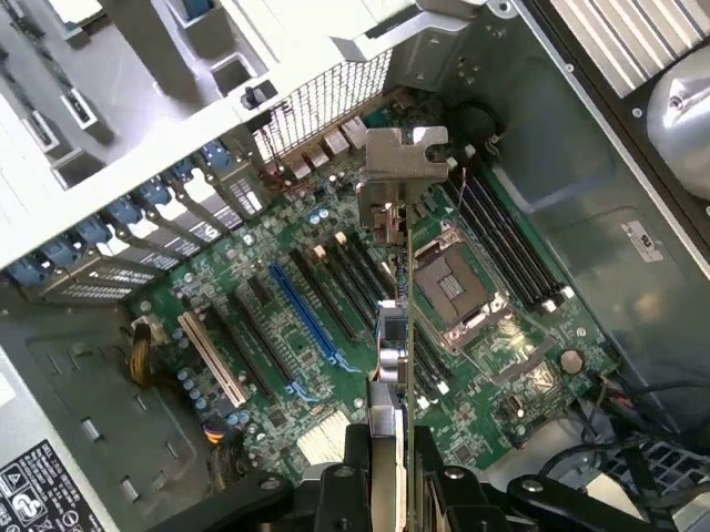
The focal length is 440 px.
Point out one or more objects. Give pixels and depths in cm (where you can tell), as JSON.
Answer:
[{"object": "CPU socket", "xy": [455, 289], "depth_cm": 37.5}, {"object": "gpu", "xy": [398, 331]}]

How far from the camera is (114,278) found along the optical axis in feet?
0.98

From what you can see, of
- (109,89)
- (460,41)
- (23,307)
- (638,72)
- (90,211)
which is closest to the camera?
(90,211)

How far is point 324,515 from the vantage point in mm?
80

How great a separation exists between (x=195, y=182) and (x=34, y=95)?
0.764ft

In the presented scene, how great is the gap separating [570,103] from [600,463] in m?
0.30

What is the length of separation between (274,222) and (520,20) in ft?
0.75

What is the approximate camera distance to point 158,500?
0.25m

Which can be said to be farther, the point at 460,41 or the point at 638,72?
the point at 638,72

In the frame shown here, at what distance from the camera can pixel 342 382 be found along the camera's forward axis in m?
0.36

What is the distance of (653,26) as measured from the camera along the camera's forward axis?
0.44 m

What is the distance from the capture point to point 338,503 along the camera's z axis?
0.275 feet

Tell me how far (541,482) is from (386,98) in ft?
1.09

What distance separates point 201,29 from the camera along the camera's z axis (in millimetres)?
370

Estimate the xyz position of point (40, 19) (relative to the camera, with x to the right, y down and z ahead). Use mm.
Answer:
(-278, -223, 383)

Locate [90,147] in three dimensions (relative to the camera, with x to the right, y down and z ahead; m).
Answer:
(-0.232, -0.109, 0.381)

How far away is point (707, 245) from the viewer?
23.3cm

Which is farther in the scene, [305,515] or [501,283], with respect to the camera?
[501,283]
